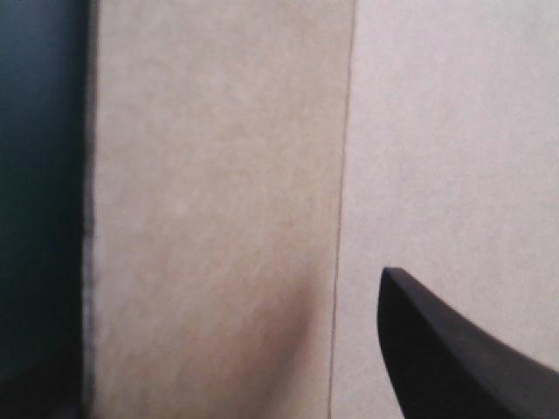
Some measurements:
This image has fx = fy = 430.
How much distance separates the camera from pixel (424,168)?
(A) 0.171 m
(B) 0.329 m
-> (A)
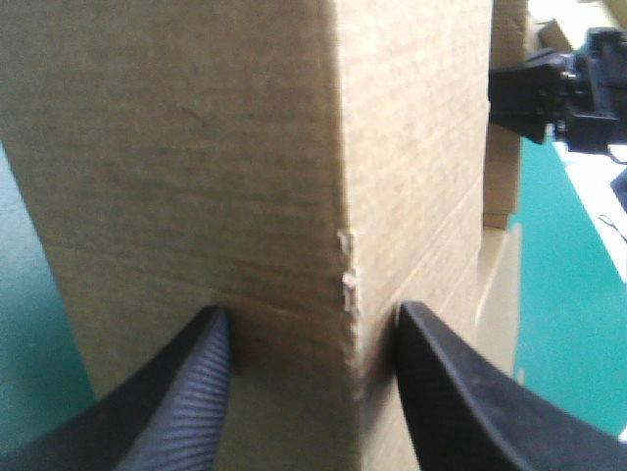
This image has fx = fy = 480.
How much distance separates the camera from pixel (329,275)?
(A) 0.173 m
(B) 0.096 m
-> (B)
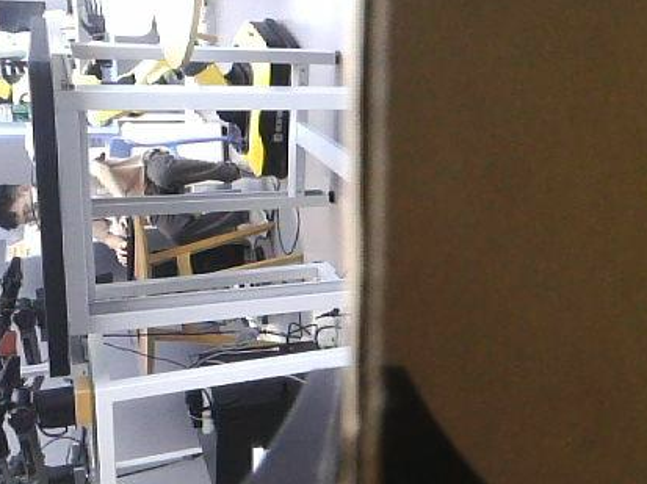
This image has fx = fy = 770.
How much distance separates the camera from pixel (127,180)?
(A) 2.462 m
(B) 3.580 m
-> (B)
